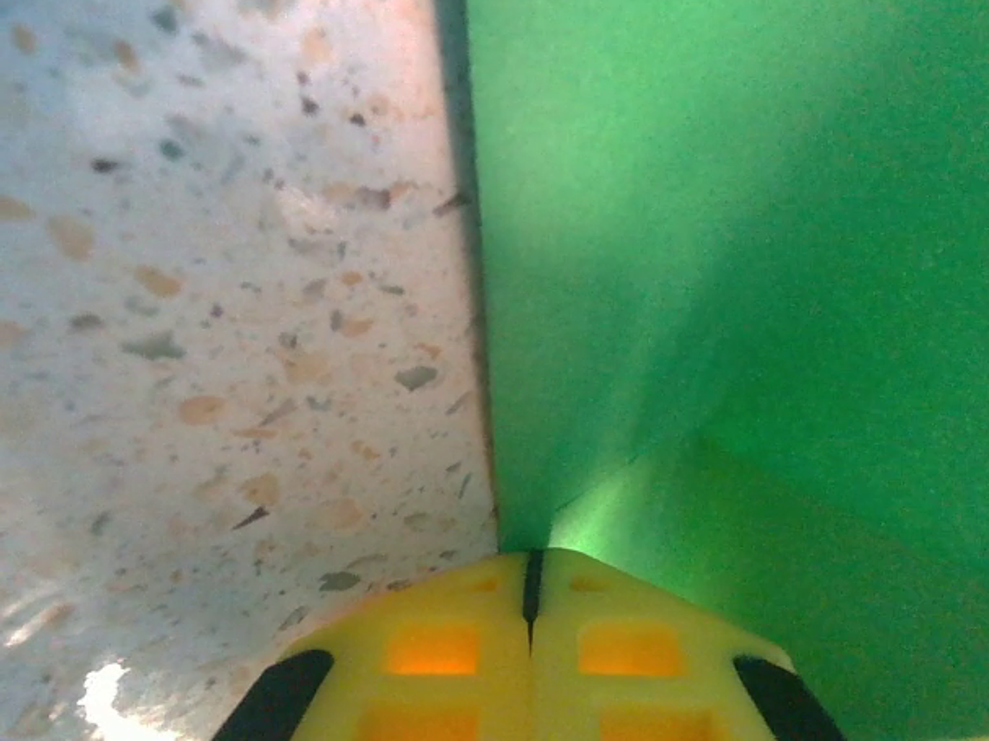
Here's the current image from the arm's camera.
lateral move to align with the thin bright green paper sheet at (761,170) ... right: 3 cm
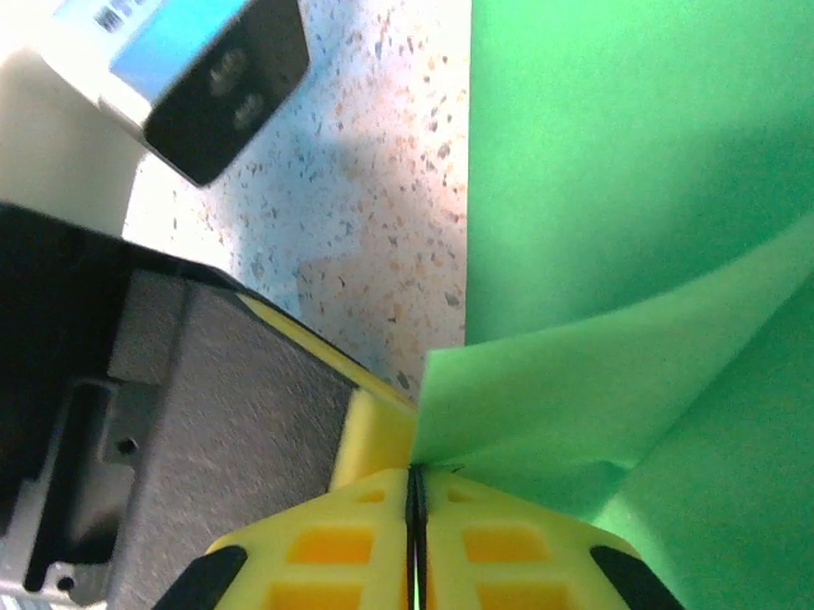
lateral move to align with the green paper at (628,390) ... right: 4 cm
